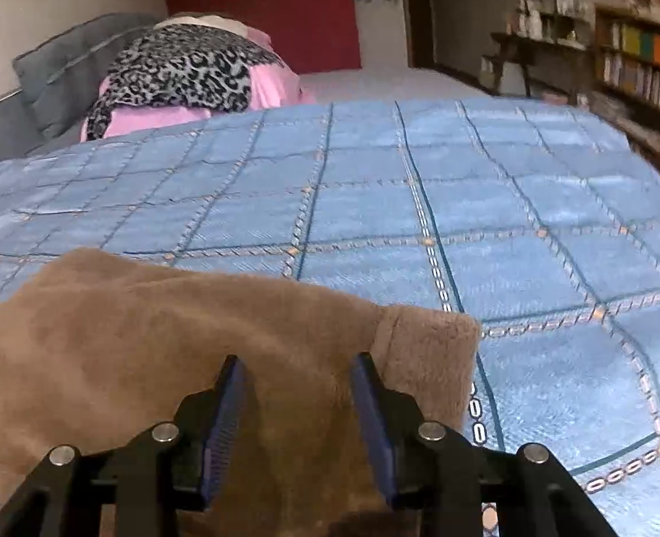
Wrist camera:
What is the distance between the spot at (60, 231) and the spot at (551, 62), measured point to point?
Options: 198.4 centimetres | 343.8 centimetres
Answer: 343.8 centimetres
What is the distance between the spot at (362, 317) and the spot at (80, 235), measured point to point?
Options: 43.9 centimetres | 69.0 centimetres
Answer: 43.9 centimetres
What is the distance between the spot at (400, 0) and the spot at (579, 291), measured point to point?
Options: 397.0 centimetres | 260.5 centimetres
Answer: 397.0 centimetres
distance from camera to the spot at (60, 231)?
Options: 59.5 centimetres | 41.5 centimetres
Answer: 41.5 centimetres
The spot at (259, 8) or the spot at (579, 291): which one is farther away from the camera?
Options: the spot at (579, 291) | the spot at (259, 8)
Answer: the spot at (259, 8)
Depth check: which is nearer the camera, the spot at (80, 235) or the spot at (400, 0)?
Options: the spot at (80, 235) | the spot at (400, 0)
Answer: the spot at (80, 235)
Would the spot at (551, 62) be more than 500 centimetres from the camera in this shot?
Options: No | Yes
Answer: No
